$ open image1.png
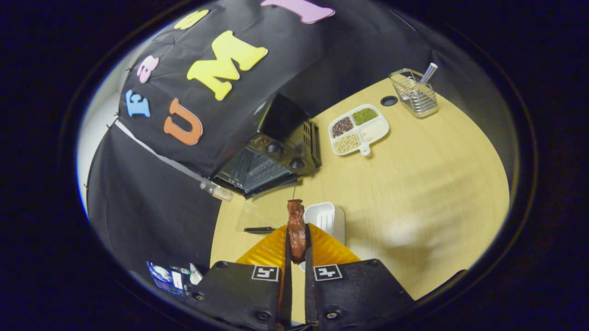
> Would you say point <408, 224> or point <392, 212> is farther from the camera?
Point <392, 212>
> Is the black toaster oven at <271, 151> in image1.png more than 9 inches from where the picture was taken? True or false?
True
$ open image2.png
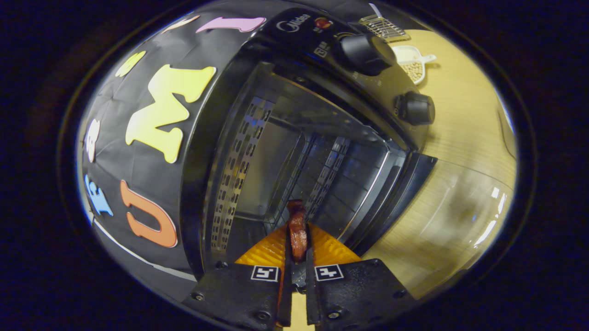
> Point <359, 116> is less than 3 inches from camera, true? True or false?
False
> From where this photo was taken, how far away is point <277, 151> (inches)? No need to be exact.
12 inches
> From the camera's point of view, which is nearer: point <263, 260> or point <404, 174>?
Point <263, 260>
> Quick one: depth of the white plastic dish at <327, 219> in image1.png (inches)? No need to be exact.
11 inches
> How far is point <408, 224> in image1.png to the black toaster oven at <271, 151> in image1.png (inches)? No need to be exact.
12 inches
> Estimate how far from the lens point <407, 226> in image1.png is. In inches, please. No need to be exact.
7 inches
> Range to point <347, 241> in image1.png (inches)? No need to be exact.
9 inches
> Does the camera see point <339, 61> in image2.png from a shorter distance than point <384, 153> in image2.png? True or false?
True
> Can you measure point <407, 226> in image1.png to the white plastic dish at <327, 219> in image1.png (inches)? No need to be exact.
6 inches
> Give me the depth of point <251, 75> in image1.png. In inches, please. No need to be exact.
19 inches
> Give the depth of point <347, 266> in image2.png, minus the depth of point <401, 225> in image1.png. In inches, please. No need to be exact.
-5 inches
